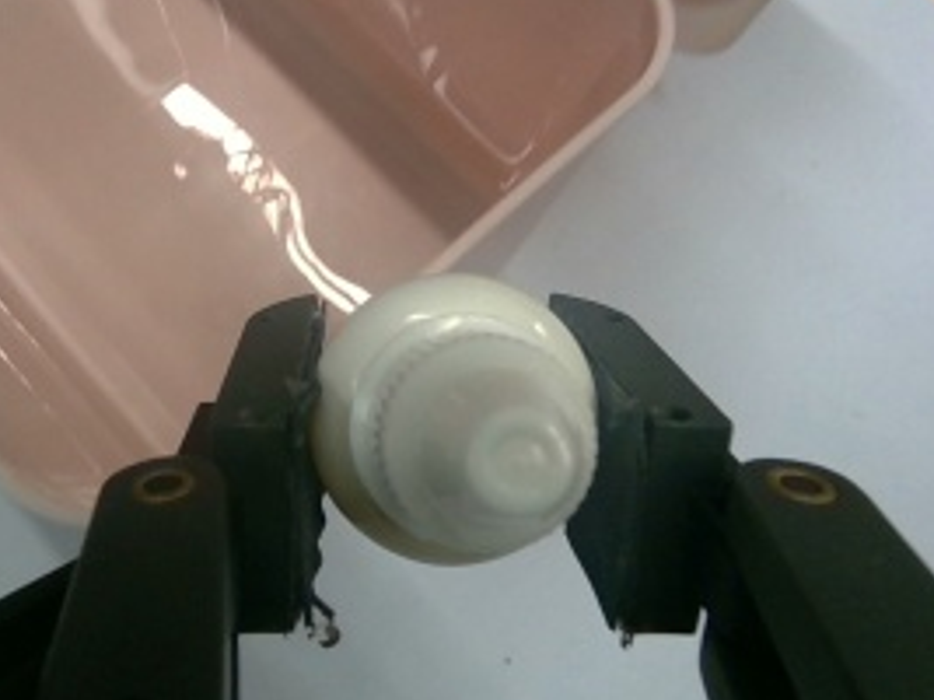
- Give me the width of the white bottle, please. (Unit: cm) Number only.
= 2.9
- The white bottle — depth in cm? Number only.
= 7.4
